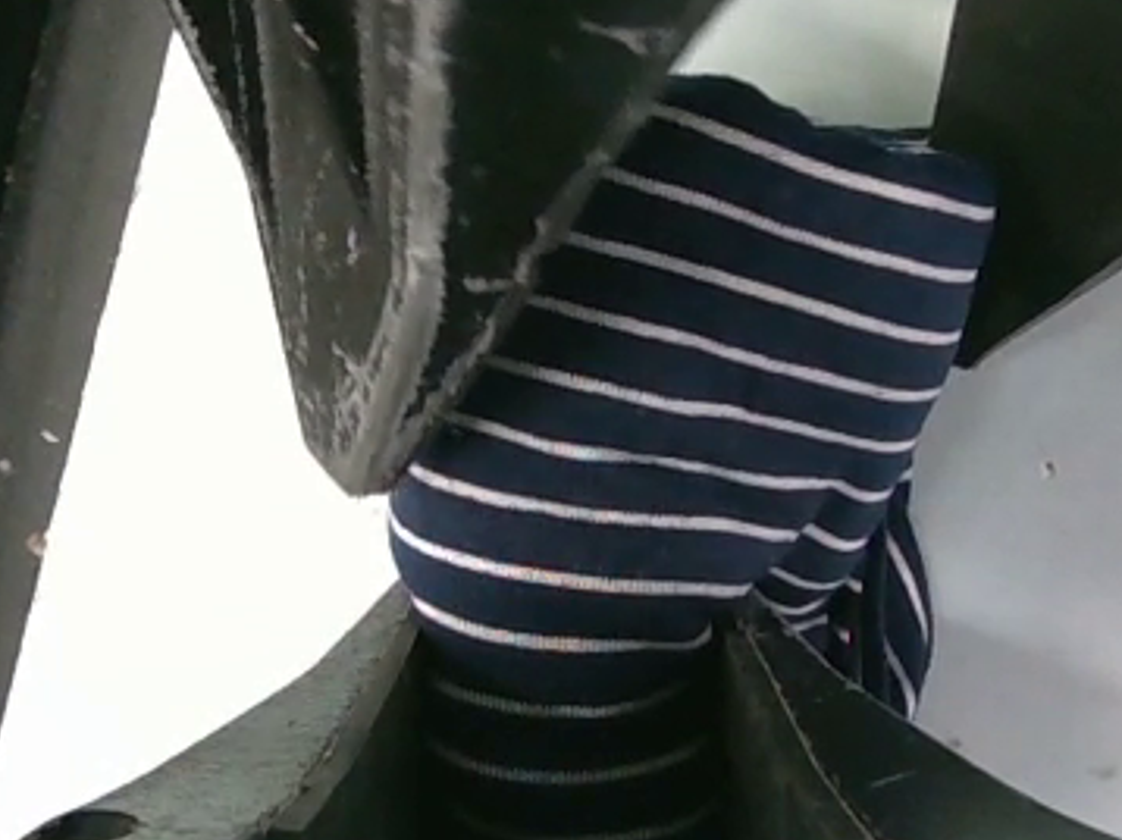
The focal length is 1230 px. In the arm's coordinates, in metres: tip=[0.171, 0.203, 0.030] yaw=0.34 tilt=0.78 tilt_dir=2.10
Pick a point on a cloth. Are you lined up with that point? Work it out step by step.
Cloth: pixel (684, 437)
Spot straight below the gripper: (575, 600)
Gap right in the image ≈ 0.017 m
Gap up in the image ≈ 0.023 m
Image right, in the arm's axes = (cos(yaw), sin(yaw)) = (cos(0.34), sin(0.34)) = (0.943, 0.333)
Image up, in the arm's axes = (-sin(yaw), cos(yaw)) = (-0.333, 0.943)
Move = gap right × image right + gap up × image up = 0.017 × (0.943, 0.333) + 0.023 × (-0.333, 0.943) = (0.008, 0.027) m
Target = tip + move = (0.171, 0.203) + (0.008, 0.027) = (0.179, 0.230) m
Length of the move = √(0.008² + 0.027²) = 0.028 m
Lined up (within 0.02 m)? 0.028 ≥ 0.02, so no
